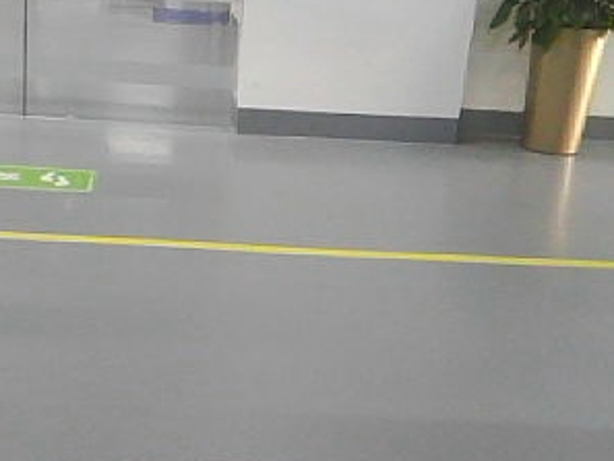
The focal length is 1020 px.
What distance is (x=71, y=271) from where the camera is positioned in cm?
253.8

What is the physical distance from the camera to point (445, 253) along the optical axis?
117.36 inches

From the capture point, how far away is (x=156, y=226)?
2.941m

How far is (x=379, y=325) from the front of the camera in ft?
7.995

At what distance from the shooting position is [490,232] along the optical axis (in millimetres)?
3195

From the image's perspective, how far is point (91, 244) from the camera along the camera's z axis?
8.974 ft

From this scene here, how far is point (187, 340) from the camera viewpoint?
7.340 feet

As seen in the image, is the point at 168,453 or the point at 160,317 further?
the point at 160,317

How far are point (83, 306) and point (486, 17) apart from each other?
96.57 inches

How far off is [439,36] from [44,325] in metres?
2.387

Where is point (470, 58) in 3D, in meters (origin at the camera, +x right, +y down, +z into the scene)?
(0.642, -0.682, 4.246)

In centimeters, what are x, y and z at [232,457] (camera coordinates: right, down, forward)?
(-13.1, 40.8, 183.4)

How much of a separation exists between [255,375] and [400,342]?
15.51 inches

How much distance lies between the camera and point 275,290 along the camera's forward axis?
2565 millimetres

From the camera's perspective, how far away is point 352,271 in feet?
9.035

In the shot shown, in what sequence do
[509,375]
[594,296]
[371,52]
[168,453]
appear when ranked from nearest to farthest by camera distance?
[168,453]
[509,375]
[594,296]
[371,52]

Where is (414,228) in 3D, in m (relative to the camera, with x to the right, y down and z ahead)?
(0.321, -0.005, 3.165)

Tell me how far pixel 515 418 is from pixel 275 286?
2.417ft

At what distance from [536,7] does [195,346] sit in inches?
93.83

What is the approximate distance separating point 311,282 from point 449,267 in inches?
16.88

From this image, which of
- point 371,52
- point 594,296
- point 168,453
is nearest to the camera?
point 168,453

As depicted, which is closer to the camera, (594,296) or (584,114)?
(594,296)

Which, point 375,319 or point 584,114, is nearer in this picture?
point 375,319
